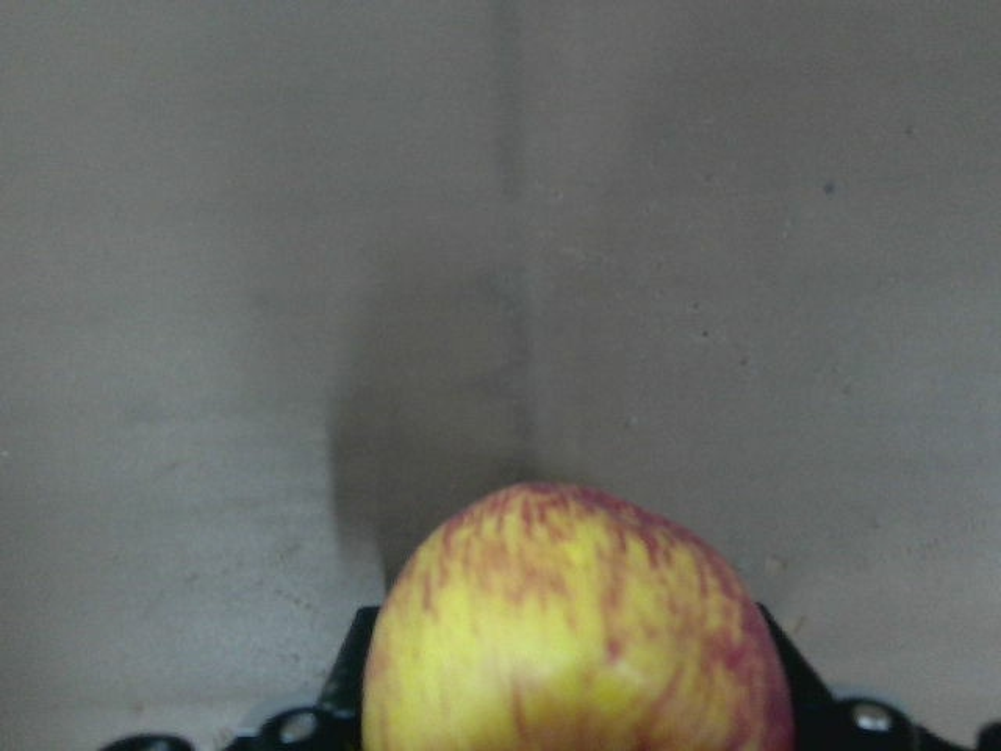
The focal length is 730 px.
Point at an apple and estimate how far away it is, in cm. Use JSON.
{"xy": [560, 618], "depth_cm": 10.2}
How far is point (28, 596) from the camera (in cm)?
15.3
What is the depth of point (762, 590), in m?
0.155
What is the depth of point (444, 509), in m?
0.152
